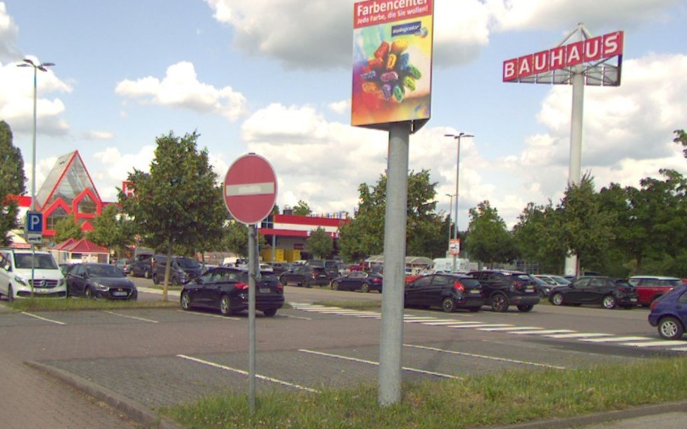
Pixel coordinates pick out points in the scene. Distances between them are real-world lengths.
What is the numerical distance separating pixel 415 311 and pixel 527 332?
21.3 ft

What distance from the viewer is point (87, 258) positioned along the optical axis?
134 ft

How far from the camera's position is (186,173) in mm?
23126

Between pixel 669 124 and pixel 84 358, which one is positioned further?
pixel 669 124

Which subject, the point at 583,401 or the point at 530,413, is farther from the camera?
the point at 583,401

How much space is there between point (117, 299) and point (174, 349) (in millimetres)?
11931

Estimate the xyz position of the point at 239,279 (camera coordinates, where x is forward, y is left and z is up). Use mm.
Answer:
(20452, 3128, -1845)

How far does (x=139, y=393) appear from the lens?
729 cm

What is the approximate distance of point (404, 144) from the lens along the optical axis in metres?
6.95

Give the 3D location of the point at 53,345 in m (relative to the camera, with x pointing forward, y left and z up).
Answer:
(11.21, 4.97, -2.15)

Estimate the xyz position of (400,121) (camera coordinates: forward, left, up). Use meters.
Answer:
(7.17, -0.53, 0.88)

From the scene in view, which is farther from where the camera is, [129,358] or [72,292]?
[72,292]

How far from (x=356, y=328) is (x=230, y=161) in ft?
34.6

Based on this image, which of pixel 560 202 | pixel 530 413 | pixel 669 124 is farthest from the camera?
pixel 560 202

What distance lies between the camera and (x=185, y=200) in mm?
23679

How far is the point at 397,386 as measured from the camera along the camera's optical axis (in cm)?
745

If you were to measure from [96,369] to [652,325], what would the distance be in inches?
579

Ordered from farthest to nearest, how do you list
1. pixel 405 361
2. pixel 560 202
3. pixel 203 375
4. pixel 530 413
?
pixel 560 202
pixel 405 361
pixel 203 375
pixel 530 413

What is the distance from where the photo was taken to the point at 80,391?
7237 mm

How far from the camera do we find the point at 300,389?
731 cm

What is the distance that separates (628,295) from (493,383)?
94.3 feet

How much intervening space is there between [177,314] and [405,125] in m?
12.7

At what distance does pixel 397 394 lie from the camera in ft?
23.1
